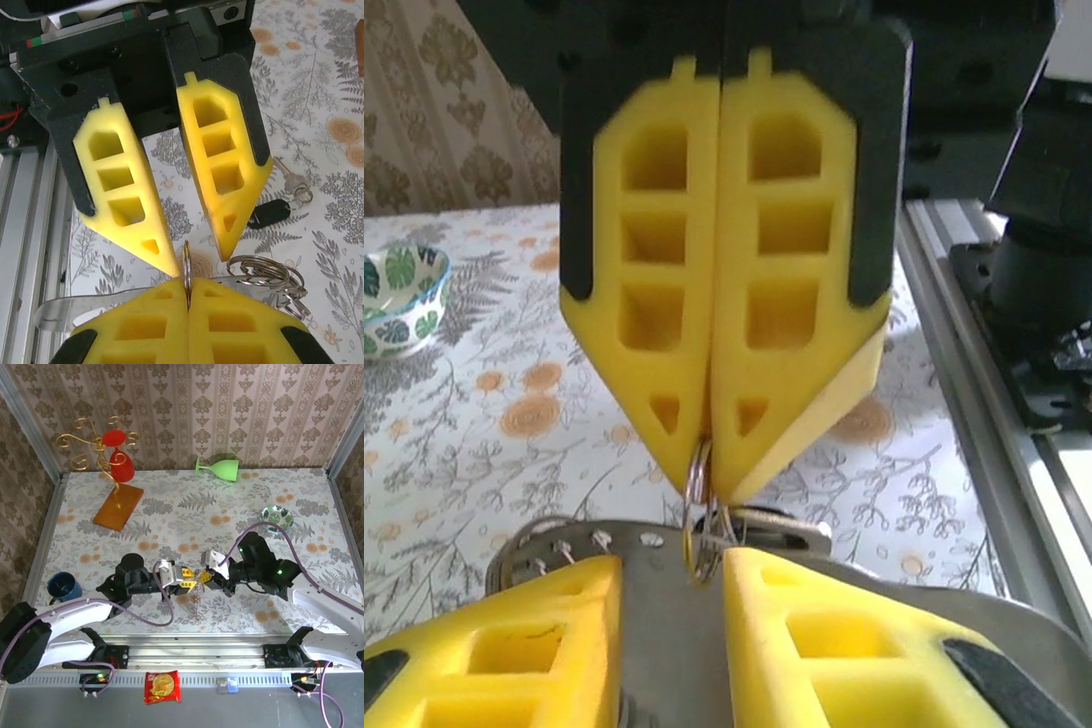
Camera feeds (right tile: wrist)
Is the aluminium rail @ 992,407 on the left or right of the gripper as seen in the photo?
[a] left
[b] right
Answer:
b
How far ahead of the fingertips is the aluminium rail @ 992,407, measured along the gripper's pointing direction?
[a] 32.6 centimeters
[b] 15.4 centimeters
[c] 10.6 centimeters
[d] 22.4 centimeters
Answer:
d
